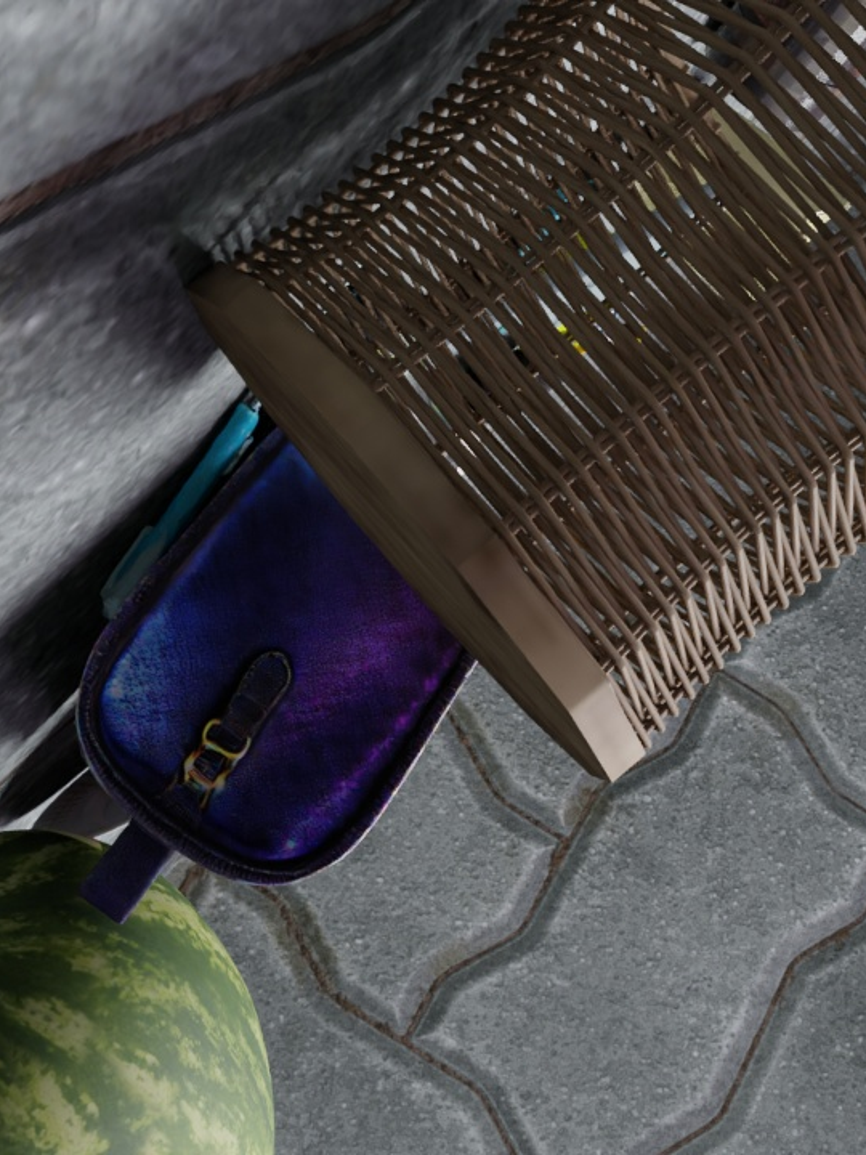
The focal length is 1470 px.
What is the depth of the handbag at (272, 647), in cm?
64.4
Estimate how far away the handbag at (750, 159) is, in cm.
89.2
